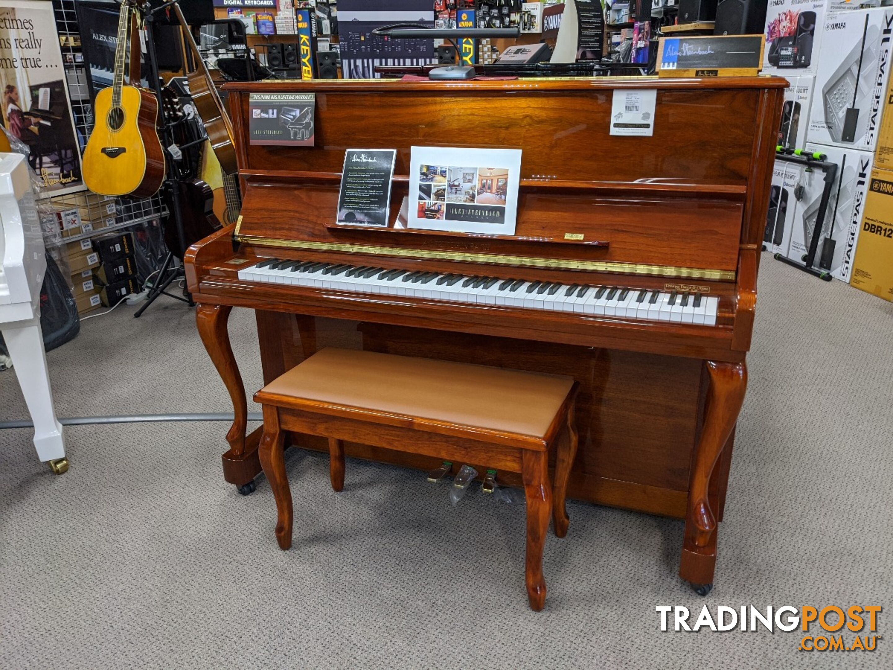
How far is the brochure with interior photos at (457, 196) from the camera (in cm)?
185.4
